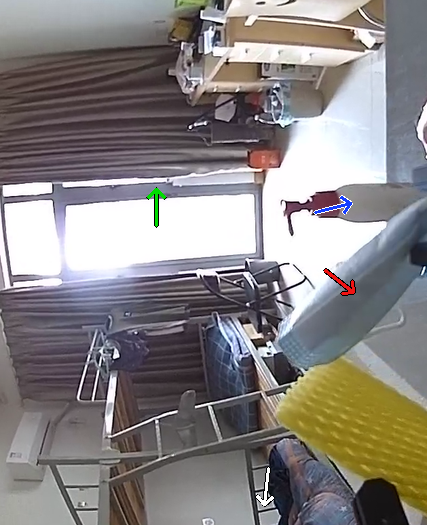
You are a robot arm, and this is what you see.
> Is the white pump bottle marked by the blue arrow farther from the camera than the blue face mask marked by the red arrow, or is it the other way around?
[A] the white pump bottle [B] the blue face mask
[A] the white pump bottle
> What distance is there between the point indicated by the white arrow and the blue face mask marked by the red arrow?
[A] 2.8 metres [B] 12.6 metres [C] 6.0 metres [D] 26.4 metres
[A] 2.8 metres
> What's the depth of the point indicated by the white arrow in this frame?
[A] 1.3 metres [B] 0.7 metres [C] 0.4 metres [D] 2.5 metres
[D] 2.5 metres
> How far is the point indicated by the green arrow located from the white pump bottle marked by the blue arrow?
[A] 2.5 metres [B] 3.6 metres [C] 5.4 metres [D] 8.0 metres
[B] 3.6 metres
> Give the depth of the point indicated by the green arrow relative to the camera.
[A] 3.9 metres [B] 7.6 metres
[A] 3.9 metres
